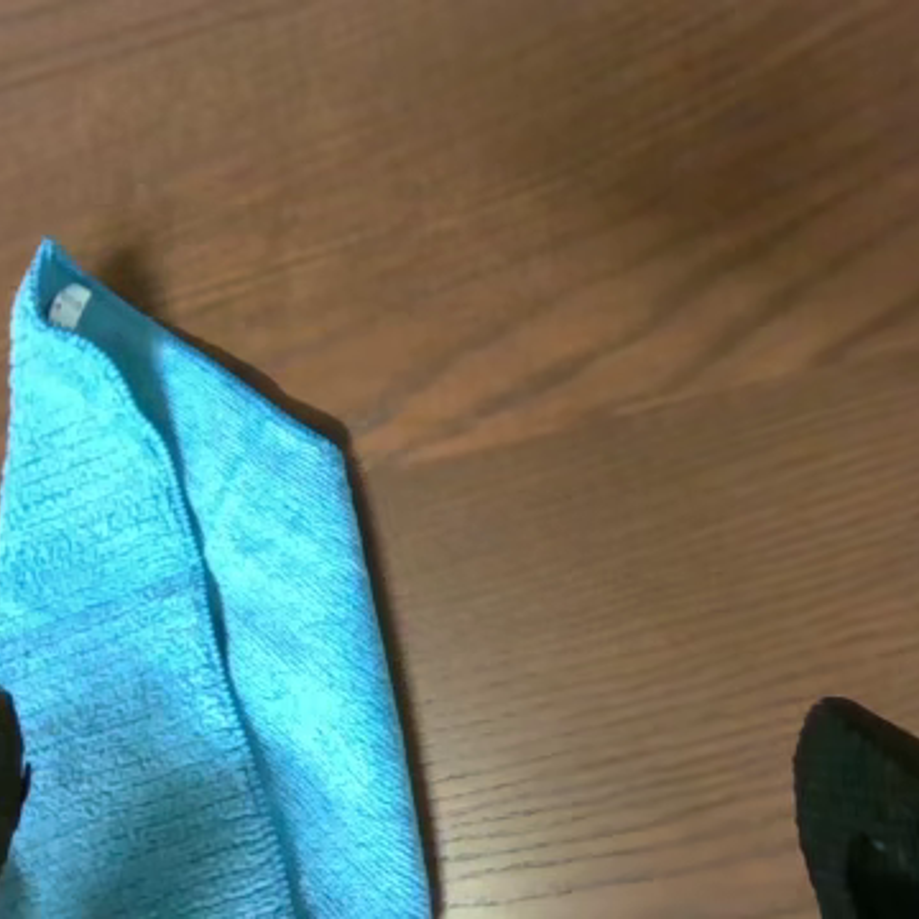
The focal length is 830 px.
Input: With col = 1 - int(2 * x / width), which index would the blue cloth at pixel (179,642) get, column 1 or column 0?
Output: Column 1
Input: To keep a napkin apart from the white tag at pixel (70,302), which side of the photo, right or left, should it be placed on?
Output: Right
